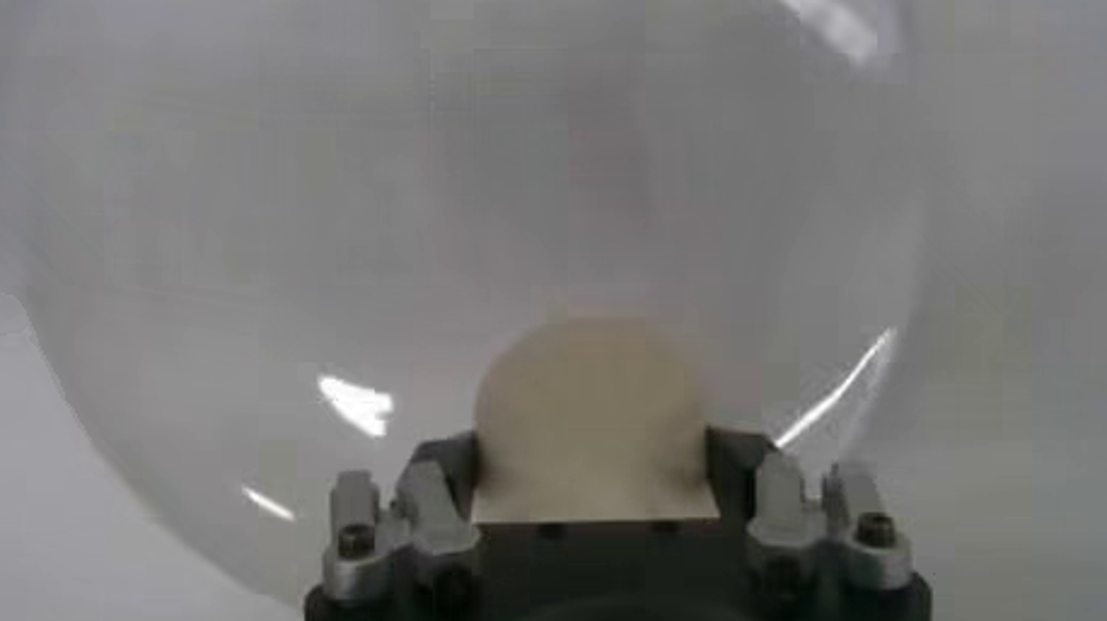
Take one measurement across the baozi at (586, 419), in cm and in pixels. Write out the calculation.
Real size ~ 6.4 cm
Edge pixels: (475, 421), (705, 417)
Apparent size = sqrt((705 - 475)**2 + (421 - 417)**2) = 230 px
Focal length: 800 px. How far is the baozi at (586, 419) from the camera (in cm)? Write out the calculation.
Distance from the camera = focal length * real size / apparent size = 800 * 6.4 / 230 = 22.3 cm
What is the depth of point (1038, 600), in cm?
32.1
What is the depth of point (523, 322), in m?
0.297
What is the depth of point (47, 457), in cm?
28.5
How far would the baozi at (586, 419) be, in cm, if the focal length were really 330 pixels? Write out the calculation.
Distance from the camera = focal length * real size / apparent size = 330 * 6.4 / 230 = 9.2 cm
